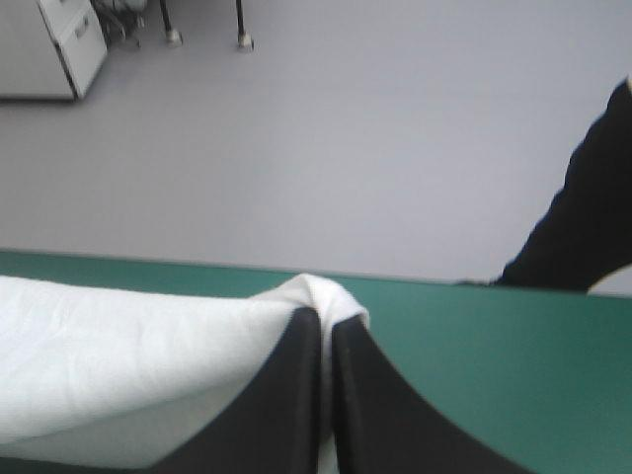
Camera distance of pixel (236, 287)? Use a full sentence. The camera depth at pixel (236, 287) is 0.49 metres.
Is the camera more than 0.97 metres away from pixel (219, 20)? Return a boolean. true
What's the camera's distance to pixel (178, 282)? Use a full sentence. Relative to the camera, pixel (178, 282) sits at a depth of 0.49 metres.
how far pixel (219, 20) from pixel (178, 282)
Use a full sentence. From pixel (219, 20) to pixel (178, 282) it is 2.03 metres.
what is distance between pixel (410, 424) and pixel (437, 258)
Use a full sentence. From pixel (410, 424) to pixel (437, 258) it is 1.29 metres.
If you measured from the camera, how much farther would pixel (513, 247) be than pixel (410, 424)? Use a full sentence. How much farther pixel (513, 247) is than pixel (410, 424) from the camera: 1.28 metres.
Estimate the true distance between pixel (513, 247) and pixel (236, 287). Use a full sentence. Going straight from pixel (513, 247) to pixel (236, 287) covers 1.06 metres.
